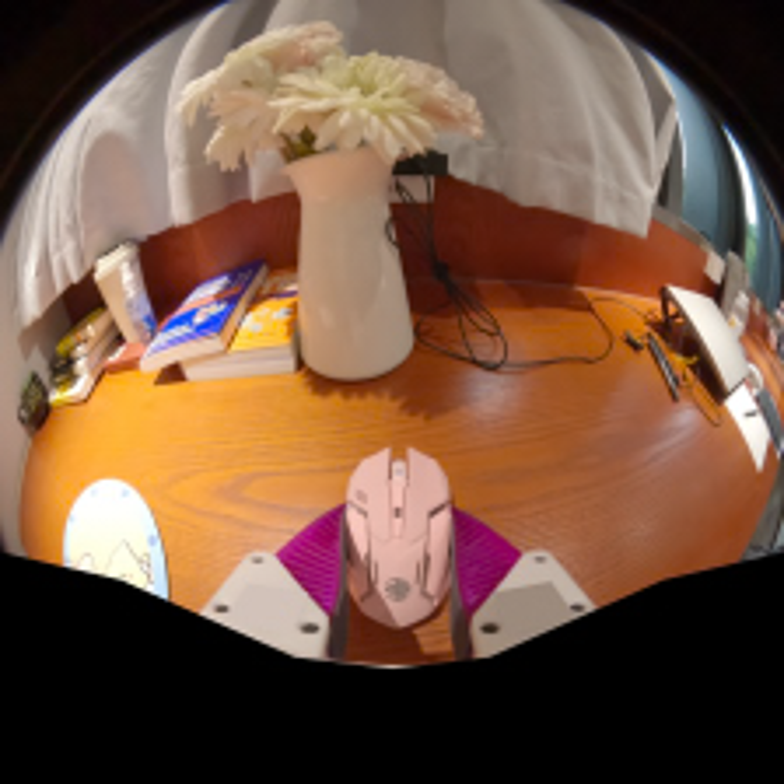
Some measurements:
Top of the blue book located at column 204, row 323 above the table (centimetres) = 6.2
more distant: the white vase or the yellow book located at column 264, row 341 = yellow book
